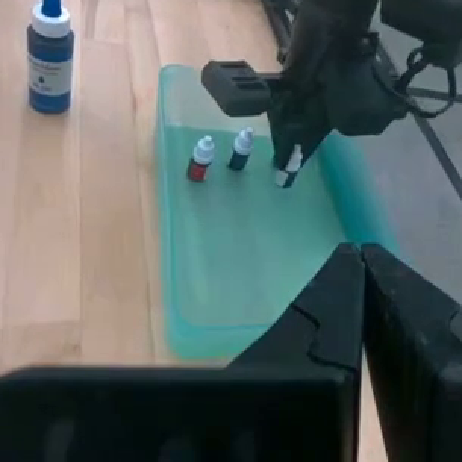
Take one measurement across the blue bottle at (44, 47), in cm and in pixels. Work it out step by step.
Actual size ≈ 3.4 cm
Edges: (28, 47), (73, 47)
Size in pixels = 73 - 28 = 45 px
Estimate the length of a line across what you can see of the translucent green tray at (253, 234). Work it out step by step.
Actual size ≈ 19.1 cm
Edges: (160, 213), (377, 205)
Size in pixels = √((377 - 160)² + (213 - 205)²) = 217 px
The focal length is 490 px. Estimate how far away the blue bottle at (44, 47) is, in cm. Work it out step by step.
Depth = focal length × actual size / size in pixels = 490 × 3.4 / 45 = 37.0 cm
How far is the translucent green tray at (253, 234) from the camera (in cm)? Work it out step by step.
Depth = focal length × actual size / size in pixels = 490 × 19.1 / 217 = 43.1 cm
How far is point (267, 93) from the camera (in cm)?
36.8
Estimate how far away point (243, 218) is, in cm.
44.7
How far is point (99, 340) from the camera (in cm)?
33.4
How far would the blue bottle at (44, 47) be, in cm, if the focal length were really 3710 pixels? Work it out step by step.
Depth = focal length × actual size / size in pixels = 3710 × 3.4 / 45 = 280.3 cm
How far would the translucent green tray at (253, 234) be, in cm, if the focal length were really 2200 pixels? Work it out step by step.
Depth = focal length × actual size / size in pixels = 2200 × 19.1 / 217 = 193.6 cm
